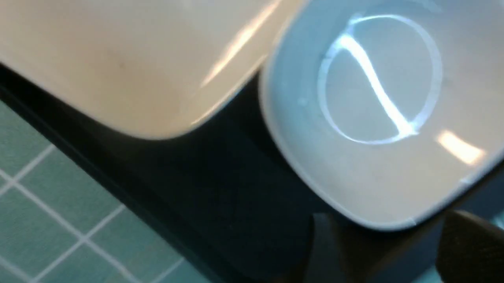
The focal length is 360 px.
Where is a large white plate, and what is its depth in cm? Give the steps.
Pixel: (146, 62)
Opposite edges: (12, 69), (256, 69)
Size in pixels = 256 − 12 = 244 px
Real size ≈ 10.5 cm
Distance = focal length × real size ÷ size in pixels = 360 × 10.5 ÷ 244 = 15.5 cm
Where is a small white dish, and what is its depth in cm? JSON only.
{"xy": [382, 81], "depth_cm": 18.6}
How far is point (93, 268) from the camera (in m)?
0.200
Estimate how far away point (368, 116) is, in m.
0.191
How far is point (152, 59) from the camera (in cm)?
16.8
